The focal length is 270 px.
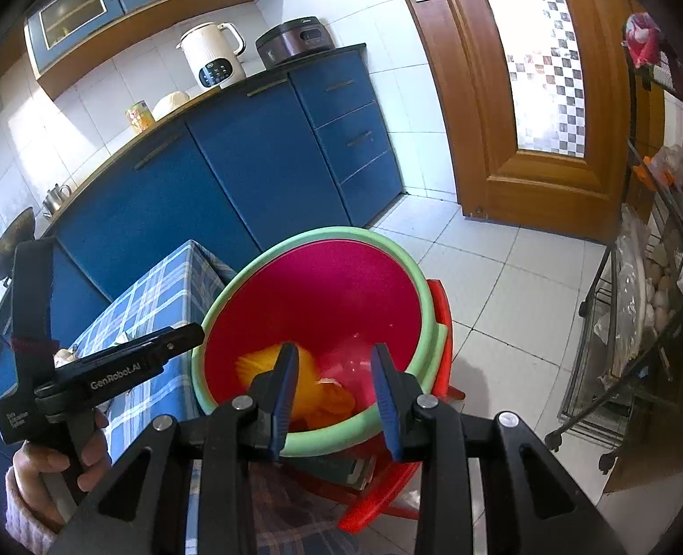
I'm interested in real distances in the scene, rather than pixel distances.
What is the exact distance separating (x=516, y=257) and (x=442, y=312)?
0.805 metres

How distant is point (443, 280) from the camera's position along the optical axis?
2.921 ft

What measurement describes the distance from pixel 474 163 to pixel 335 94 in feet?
1.876

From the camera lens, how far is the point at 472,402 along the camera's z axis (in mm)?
584

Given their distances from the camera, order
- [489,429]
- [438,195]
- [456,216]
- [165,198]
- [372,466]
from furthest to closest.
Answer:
1. [438,195]
2. [456,216]
3. [165,198]
4. [372,466]
5. [489,429]

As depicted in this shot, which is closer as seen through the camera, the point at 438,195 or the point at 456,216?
the point at 456,216

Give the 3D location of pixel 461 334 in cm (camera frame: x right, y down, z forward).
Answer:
(34.9, 16.5, 72.9)

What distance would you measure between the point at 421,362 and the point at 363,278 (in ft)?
0.519

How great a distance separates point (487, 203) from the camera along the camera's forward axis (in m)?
0.928

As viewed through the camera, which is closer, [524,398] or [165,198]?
[524,398]

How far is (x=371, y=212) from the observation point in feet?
3.930

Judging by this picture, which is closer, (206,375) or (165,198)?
(206,375)

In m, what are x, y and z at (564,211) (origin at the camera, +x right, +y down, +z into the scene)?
(0.801, -0.238, 0.714)

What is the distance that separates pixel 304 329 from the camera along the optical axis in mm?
386

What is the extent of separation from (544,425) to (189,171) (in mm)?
1137

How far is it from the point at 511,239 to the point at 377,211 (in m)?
0.604

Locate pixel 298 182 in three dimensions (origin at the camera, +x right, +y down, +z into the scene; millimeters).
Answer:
(-146, -325, 893)

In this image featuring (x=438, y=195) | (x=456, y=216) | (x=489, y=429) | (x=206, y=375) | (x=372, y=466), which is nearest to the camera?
(x=489, y=429)

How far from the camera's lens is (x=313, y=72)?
0.761 m

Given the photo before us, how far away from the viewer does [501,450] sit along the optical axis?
0.056 meters

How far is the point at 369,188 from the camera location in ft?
3.738

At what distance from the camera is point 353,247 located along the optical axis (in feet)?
1.033

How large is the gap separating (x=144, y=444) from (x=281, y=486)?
0.283m
